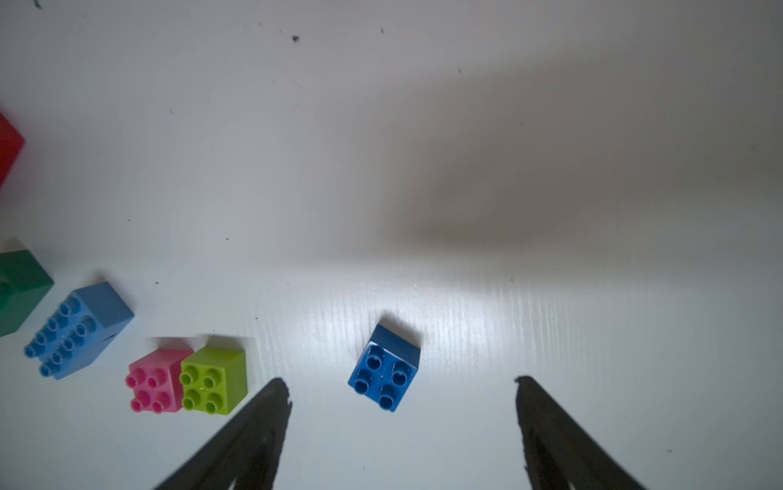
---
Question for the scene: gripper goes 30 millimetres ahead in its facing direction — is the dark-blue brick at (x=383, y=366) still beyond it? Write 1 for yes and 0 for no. 1
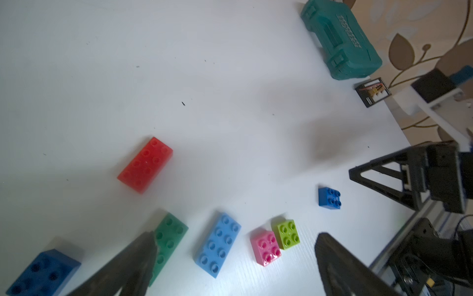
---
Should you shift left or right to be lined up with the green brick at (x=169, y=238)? left
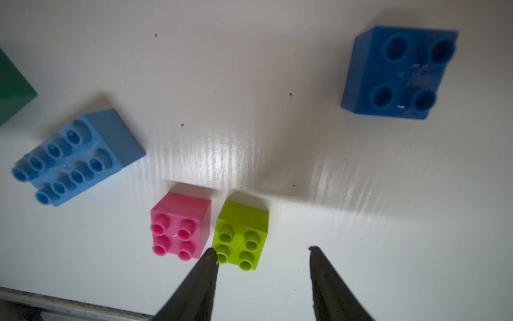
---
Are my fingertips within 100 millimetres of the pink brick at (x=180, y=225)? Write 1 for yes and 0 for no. 1
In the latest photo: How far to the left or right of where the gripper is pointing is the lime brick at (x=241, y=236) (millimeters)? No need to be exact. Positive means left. 12
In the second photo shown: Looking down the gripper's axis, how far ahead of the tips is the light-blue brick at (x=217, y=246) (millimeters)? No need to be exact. 70
